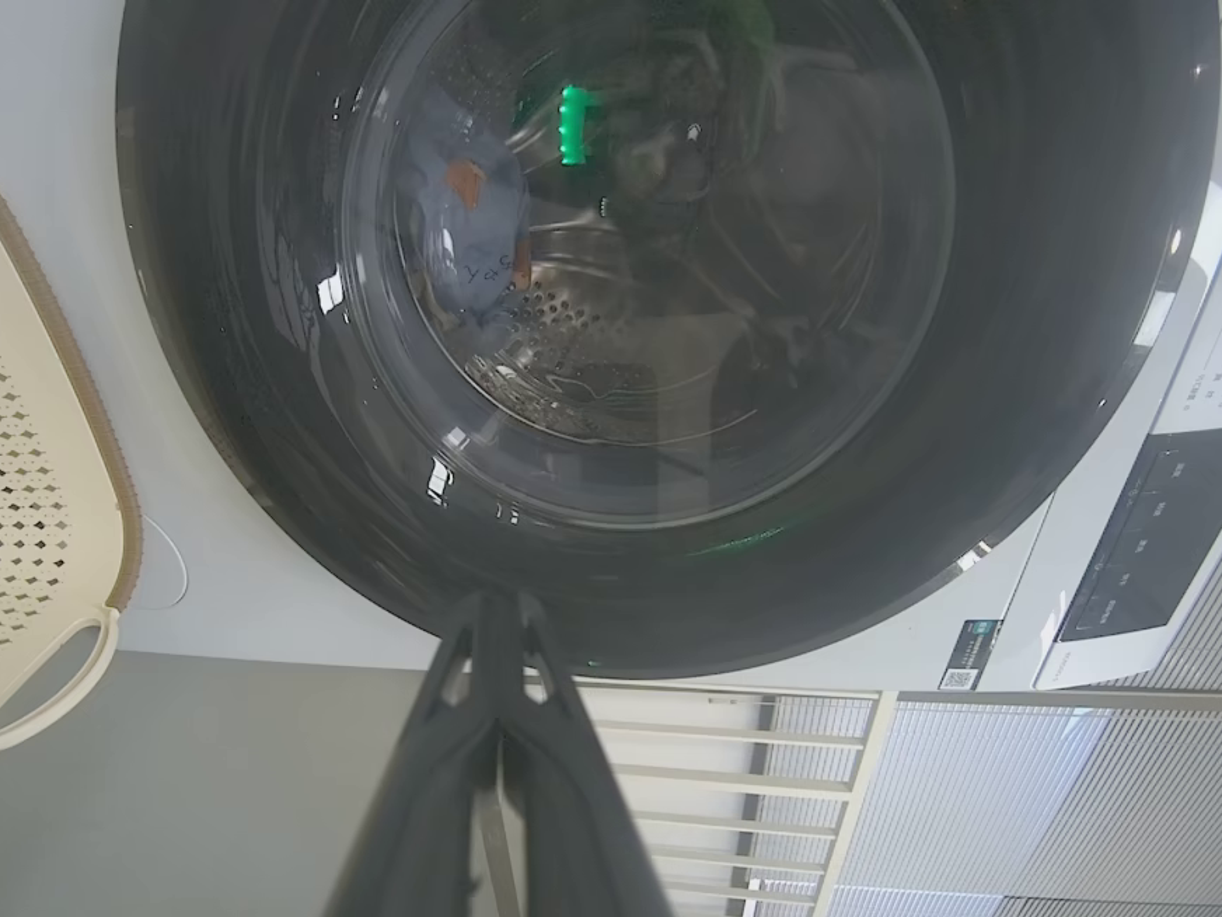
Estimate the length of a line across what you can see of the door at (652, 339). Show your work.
Physical size: about 44.1 cm
Endpoints: (161, 339), (1133, 339)
Size in pixels = 1133 - 161 = 972 px
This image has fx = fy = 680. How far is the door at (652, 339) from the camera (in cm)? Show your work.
Distance = focal length * physical size / size in pixels = 680 * 44.1 / 972 = 30.9 cm
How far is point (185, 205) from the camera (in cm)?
30.8
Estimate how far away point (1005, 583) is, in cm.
39.3
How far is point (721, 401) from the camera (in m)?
0.369
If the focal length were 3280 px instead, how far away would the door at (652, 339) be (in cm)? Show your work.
Distance = focal length * physical size / size in pixels = 3280 * 44.1 / 972 = 148.8 cm
